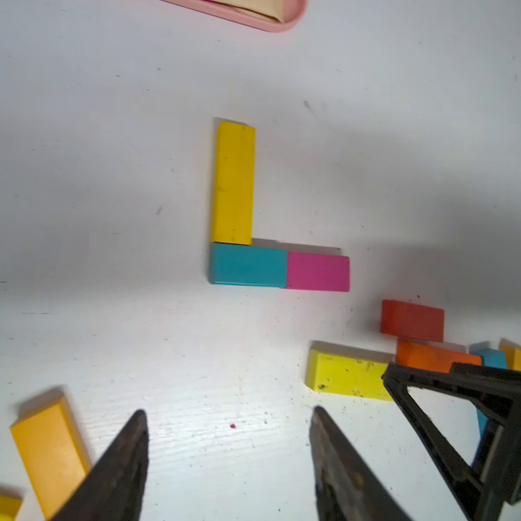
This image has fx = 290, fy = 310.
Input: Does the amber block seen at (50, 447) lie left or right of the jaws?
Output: Compared with the jaws, the amber block seen at (50, 447) is off to the left.
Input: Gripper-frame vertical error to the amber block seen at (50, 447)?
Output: Looking through the wrist camera, the vertical separation between the gripper's forward line and the amber block seen at (50, 447) is 0.090 m down.
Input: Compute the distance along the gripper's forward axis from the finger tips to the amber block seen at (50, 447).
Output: In the gripper's forward direction, the gap from the tips to the amber block seen at (50, 447) measures 0.047 m.
